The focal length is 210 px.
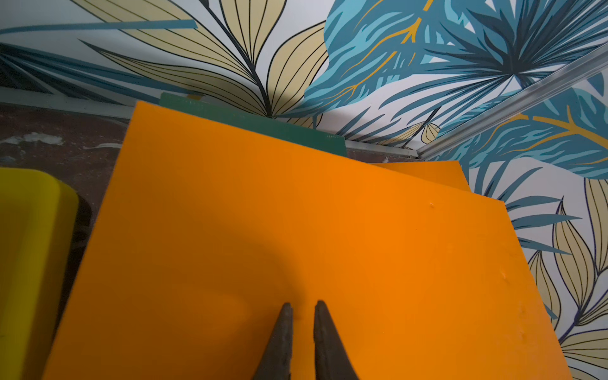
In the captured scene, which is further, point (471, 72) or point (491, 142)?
point (491, 142)

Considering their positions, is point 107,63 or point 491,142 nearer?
point 107,63

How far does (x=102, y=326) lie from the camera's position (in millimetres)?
71

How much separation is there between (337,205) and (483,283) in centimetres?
14.7

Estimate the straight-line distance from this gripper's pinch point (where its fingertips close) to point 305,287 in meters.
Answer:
0.01

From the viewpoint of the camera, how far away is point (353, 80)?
379mm

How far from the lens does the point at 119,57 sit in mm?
267

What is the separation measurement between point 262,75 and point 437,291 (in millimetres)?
337

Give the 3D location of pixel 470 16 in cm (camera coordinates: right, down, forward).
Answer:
(24.2, -23.3, 30.7)

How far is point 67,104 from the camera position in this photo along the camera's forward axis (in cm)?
29.9

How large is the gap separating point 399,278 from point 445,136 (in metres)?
0.65

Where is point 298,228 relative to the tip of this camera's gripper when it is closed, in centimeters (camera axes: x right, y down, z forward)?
(-0.3, -3.1, 1.9)

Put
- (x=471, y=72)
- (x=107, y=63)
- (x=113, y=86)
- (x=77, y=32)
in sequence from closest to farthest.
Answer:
(x=77, y=32) < (x=107, y=63) < (x=113, y=86) < (x=471, y=72)

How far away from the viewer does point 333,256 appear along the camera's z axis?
4.62 inches

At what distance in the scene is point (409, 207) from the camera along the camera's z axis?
6.42 inches

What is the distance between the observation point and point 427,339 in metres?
0.13

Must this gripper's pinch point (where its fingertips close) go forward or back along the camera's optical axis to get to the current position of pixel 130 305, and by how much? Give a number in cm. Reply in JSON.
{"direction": "back", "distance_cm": 2.0}

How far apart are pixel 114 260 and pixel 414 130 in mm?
650

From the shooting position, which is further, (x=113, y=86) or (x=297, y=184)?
(x=113, y=86)

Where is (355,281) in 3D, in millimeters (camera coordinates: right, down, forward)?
(29, 48, 118)

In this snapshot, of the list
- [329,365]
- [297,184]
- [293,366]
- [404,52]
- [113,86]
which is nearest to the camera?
[329,365]

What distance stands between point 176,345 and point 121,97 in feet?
1.24

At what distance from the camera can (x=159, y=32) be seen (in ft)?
0.82

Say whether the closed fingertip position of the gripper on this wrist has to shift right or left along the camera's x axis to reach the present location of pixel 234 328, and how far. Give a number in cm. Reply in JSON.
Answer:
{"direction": "left", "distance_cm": 2.8}

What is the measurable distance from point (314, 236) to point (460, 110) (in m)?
0.61

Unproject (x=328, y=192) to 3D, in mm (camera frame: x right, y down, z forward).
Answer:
(15, 2, 132)

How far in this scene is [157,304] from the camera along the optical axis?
7.8cm
